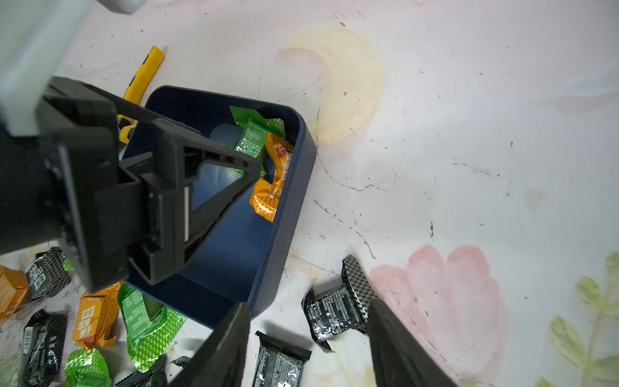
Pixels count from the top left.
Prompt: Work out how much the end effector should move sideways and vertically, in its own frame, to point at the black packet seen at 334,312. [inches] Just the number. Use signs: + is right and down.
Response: 0.9, 3.4

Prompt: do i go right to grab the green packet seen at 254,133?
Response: no

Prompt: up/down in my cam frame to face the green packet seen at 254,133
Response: up

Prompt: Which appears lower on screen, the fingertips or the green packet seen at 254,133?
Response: the fingertips

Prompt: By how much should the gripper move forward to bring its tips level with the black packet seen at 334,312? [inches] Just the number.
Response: 2.5

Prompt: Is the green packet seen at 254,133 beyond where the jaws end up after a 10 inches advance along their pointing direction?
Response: no

